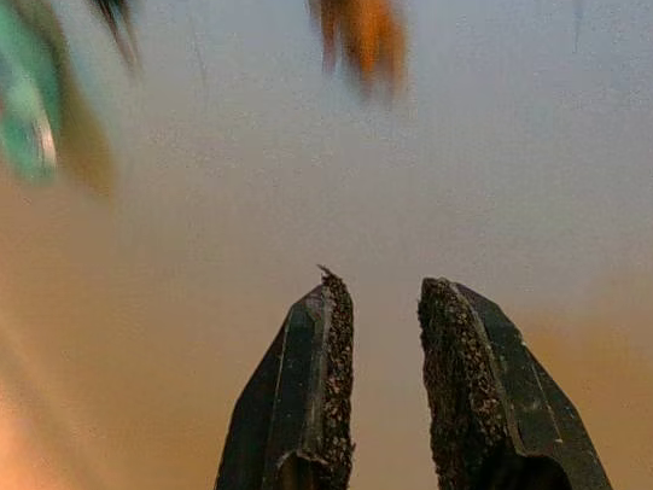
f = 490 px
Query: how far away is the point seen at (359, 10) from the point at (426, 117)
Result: About 36 millimetres
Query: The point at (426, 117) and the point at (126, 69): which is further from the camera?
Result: The point at (126, 69)
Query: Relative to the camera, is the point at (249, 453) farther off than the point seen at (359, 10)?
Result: No
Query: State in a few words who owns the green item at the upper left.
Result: Can't tell from the photo.
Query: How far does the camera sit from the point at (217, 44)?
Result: About 173 millimetres
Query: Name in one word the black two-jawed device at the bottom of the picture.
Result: Gripper
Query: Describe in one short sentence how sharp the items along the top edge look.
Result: They are heavily blurred, with smeared outlines.
